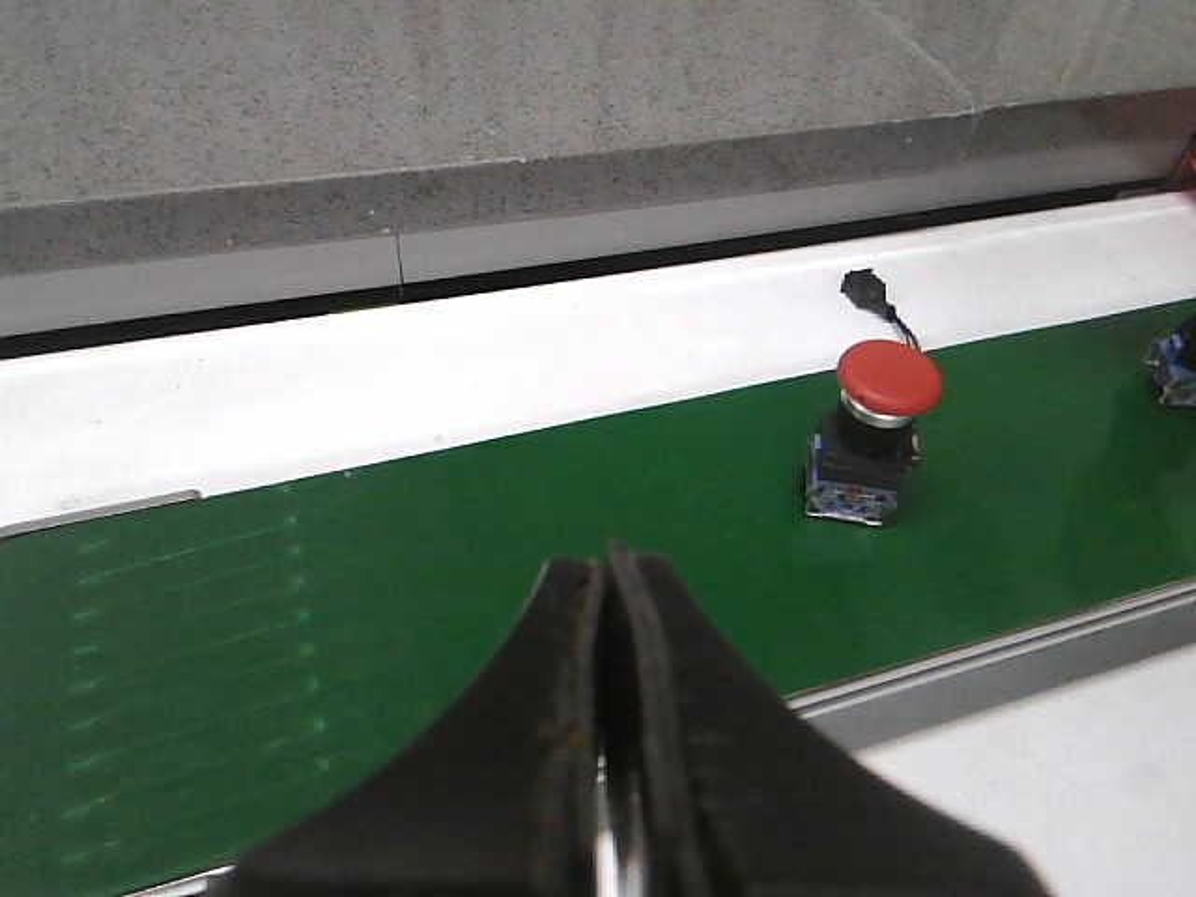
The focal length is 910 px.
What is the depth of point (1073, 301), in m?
0.603
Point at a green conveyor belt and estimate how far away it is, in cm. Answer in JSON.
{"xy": [217, 658], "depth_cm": 32.7}
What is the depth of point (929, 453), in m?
0.409
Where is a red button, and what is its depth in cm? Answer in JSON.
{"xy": [886, 374], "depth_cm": 33.7}
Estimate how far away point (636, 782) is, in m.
0.087
